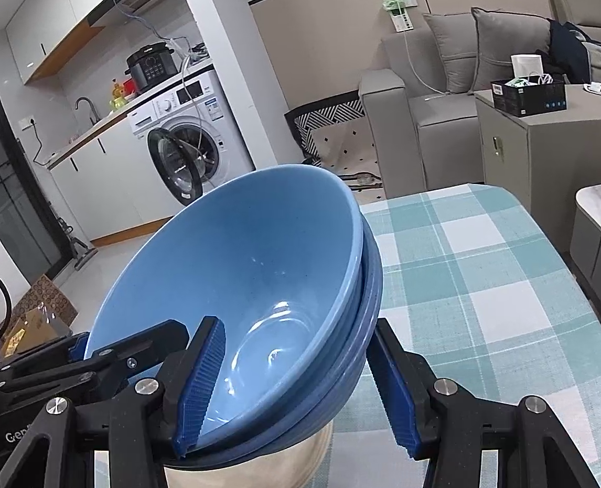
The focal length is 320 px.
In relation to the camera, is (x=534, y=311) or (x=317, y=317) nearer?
(x=317, y=317)

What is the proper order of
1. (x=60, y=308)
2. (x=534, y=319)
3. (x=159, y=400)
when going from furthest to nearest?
(x=60, y=308), (x=534, y=319), (x=159, y=400)

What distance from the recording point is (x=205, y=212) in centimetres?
21.2

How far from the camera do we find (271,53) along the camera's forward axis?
69.90 inches

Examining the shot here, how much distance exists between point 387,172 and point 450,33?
0.864 m

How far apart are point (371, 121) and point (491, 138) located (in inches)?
19.76

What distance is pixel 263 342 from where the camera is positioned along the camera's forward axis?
7.56 inches

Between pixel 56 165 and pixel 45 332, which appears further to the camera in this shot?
pixel 56 165

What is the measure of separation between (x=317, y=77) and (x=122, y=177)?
1.471 m

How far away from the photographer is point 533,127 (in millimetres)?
532

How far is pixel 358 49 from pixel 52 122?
2.565 meters

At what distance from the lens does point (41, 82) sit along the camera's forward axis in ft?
6.159

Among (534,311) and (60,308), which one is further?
(60,308)

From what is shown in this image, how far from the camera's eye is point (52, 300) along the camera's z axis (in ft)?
4.637

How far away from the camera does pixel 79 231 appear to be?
91.90 inches

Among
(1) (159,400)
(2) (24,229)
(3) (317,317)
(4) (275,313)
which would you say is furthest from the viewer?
(2) (24,229)

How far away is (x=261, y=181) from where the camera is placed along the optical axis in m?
0.196

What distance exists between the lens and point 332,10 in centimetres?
154.0

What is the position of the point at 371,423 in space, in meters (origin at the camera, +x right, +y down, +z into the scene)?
(0.062, 0.156, 0.245)

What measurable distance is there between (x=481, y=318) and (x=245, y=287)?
9.60 inches

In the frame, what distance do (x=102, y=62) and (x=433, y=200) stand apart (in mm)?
2732

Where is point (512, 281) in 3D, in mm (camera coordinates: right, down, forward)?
(245, 43, 310)

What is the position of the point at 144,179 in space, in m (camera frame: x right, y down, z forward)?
(-1.035, -0.434, 1.928)
